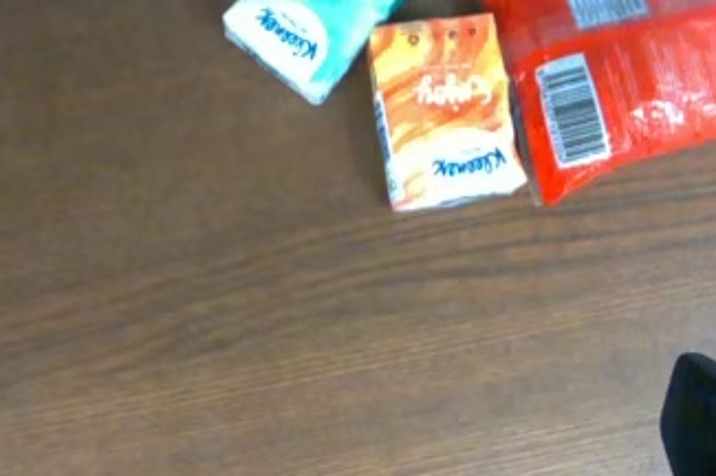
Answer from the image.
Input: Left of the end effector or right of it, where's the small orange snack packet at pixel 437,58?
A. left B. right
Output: B
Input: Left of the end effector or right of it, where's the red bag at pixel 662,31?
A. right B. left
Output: A
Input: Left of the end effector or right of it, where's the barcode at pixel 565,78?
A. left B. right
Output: B
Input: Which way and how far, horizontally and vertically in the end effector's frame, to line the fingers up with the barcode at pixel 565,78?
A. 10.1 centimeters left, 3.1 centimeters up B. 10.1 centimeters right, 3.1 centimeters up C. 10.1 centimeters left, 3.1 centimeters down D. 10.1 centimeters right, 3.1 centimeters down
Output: D
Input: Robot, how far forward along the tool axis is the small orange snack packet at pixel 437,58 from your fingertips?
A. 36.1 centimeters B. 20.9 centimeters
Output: B
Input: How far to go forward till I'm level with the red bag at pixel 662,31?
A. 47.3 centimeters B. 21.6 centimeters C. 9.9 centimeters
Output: B
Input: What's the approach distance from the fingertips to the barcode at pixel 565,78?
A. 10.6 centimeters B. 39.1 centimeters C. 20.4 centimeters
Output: C
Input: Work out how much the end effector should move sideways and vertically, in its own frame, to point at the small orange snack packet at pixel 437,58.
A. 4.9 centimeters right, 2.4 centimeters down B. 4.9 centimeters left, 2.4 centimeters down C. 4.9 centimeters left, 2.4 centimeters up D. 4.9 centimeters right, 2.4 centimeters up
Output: A
